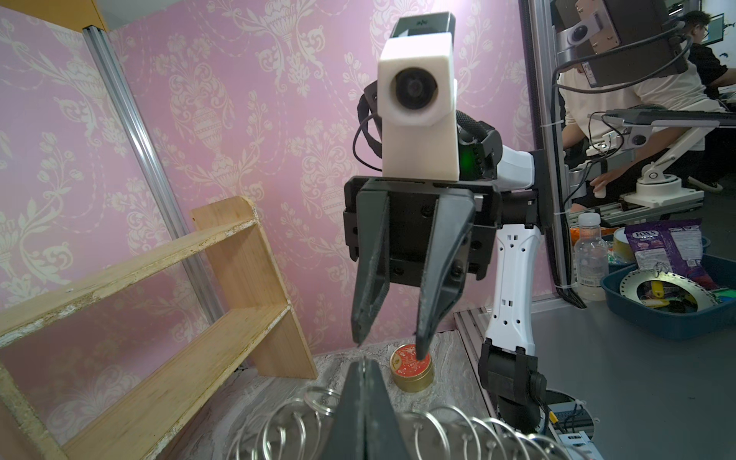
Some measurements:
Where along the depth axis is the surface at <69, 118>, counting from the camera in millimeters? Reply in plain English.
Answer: 570 millimeters or so.
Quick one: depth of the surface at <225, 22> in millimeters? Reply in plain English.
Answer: The camera is 627 millimeters from the surface at <225, 22>.
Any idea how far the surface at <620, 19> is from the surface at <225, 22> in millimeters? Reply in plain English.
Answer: 815 millimeters
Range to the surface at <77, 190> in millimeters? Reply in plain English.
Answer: Somewhere near 557 millimeters.
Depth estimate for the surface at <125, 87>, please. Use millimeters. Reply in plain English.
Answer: That's 676 millimeters.
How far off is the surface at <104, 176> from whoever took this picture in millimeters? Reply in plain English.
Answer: 614 millimeters or so.
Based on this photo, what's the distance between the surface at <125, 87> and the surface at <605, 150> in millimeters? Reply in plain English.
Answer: About 1241 millimeters, straight-line.
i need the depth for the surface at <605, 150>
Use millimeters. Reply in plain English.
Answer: About 642 millimeters from the camera.
